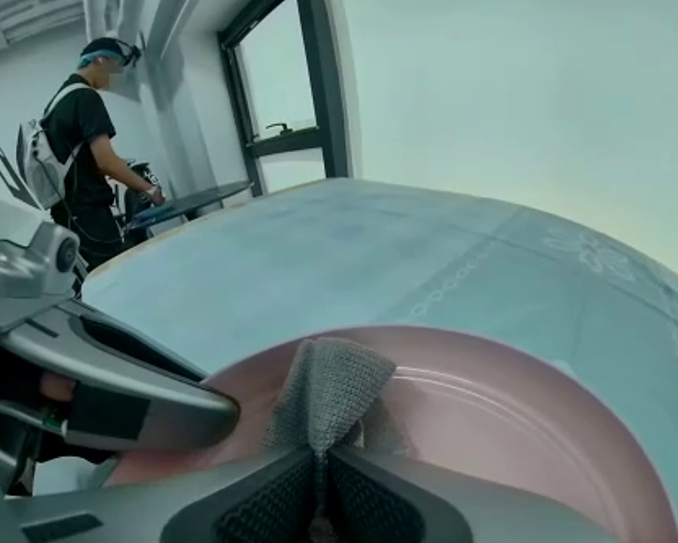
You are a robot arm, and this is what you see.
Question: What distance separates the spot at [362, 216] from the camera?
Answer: 0.43 m.

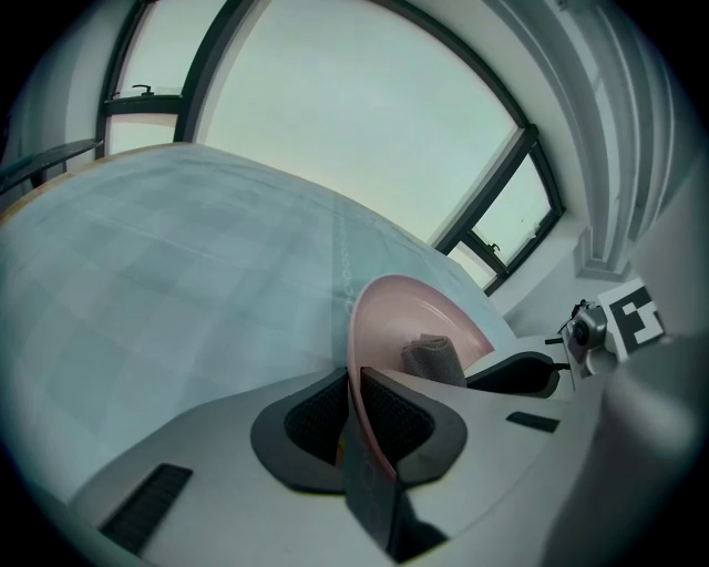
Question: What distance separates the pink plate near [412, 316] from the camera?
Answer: 0.19 m.

